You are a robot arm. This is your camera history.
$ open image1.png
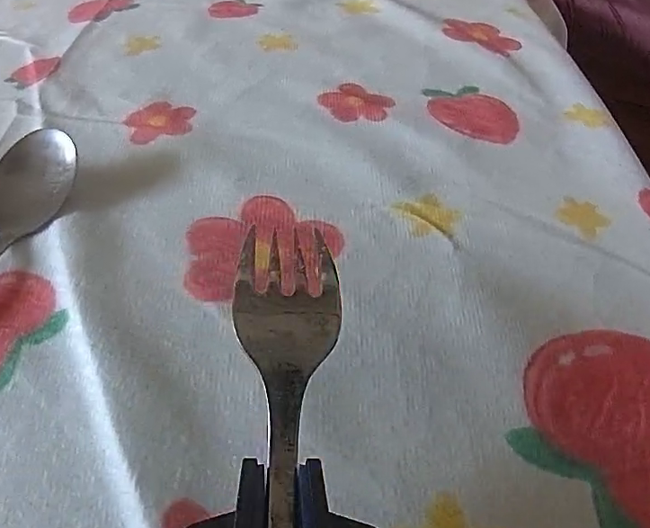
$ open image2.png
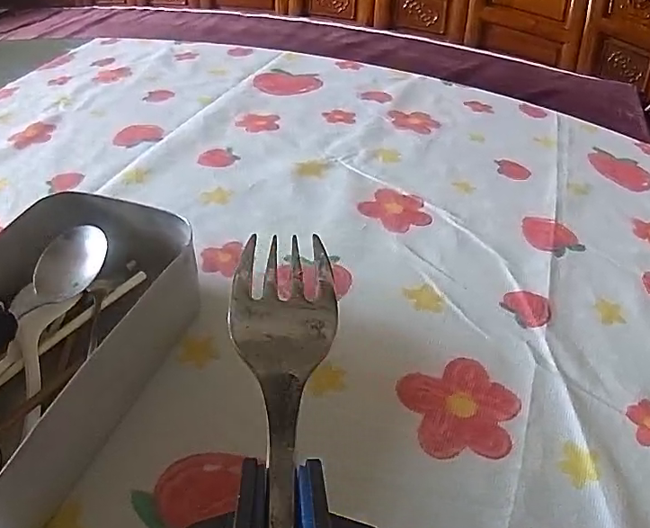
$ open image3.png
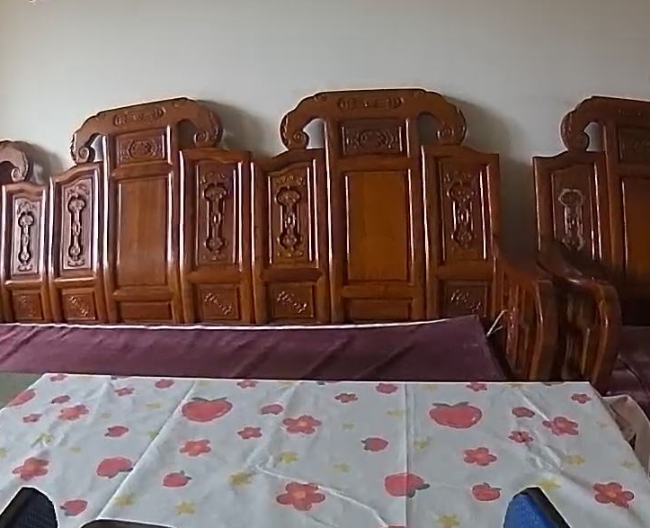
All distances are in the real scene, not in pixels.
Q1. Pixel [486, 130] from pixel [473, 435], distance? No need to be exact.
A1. 105 centimetres.

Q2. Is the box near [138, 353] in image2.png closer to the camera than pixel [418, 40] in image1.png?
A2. Yes.

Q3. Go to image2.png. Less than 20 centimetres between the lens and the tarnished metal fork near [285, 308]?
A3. Yes.

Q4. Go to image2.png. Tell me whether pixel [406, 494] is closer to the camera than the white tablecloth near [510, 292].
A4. Yes.

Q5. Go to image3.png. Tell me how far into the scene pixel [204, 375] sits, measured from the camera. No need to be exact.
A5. 121 centimetres.

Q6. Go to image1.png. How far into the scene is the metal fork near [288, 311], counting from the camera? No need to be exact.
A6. 13 centimetres.

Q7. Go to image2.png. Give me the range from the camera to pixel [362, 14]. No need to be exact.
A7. 125 centimetres.

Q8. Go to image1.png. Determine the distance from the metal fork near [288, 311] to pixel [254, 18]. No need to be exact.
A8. 26 centimetres.

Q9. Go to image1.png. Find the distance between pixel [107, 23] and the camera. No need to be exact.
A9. 33 centimetres.

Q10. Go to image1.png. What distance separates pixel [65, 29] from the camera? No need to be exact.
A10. 33 centimetres.

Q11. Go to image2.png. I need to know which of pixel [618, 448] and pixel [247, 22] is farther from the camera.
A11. Pixel [247, 22].

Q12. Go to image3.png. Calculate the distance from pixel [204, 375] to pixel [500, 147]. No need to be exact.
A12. 103 centimetres.

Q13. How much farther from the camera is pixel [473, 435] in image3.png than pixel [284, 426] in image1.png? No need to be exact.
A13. 60 centimetres.

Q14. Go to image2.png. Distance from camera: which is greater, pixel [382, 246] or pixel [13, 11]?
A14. Pixel [13, 11].

